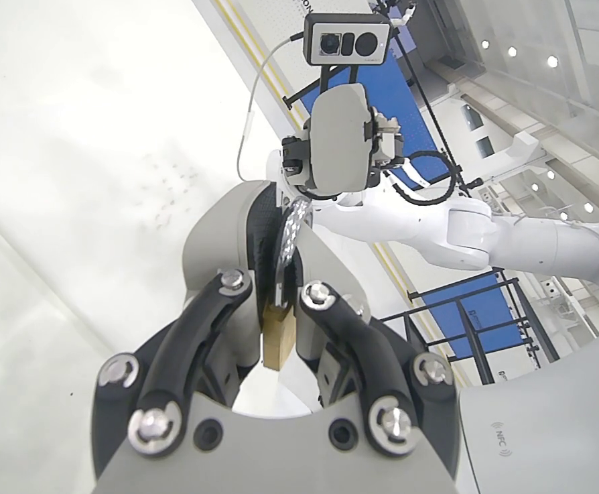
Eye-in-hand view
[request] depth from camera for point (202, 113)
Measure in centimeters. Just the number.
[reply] 44.3
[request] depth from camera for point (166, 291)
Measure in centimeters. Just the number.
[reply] 29.2
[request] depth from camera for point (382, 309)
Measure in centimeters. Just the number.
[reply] 331.6
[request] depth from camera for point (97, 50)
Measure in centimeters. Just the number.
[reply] 29.5
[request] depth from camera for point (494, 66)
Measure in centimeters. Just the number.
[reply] 680.2
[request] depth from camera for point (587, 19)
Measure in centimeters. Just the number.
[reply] 558.0
